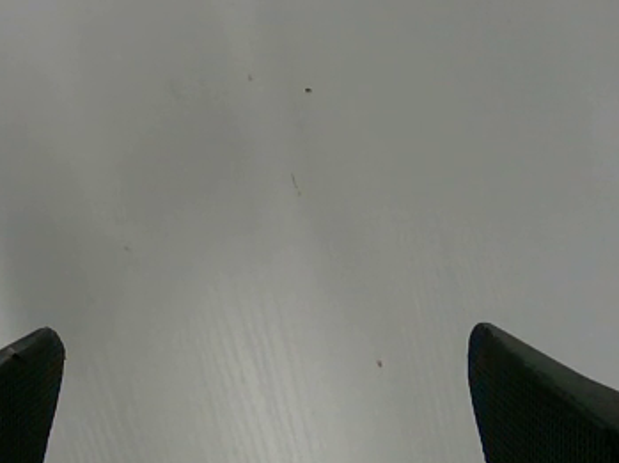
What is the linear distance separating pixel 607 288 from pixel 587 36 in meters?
0.143

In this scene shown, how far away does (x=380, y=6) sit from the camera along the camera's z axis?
35.7 centimetres

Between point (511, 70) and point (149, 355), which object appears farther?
point (511, 70)

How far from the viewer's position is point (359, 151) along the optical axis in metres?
0.347

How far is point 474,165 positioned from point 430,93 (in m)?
0.045

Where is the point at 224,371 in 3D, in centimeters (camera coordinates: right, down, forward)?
(-3.9, 6.4, 31.5)

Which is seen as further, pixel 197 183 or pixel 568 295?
pixel 568 295

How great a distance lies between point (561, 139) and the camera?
15.56 inches

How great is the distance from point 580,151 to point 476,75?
7.8 cm

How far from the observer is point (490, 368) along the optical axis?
135 mm

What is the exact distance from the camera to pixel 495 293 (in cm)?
37.3

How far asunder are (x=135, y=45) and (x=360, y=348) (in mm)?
177

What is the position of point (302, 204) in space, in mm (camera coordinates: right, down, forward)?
(-4, -12, 334)

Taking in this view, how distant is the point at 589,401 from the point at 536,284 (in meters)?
0.293

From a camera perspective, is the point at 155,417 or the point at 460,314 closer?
the point at 155,417

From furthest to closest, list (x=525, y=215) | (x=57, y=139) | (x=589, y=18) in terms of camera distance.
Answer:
(x=589, y=18) → (x=525, y=215) → (x=57, y=139)

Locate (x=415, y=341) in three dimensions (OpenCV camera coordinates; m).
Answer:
(0.053, 0.056, 0.353)

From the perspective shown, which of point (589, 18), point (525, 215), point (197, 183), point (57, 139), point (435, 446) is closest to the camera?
point (57, 139)

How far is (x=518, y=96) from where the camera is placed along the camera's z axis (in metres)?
0.386

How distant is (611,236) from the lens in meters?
0.404

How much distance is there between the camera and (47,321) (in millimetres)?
287

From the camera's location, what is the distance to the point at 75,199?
29.4 centimetres

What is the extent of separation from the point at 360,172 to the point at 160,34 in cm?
11.5
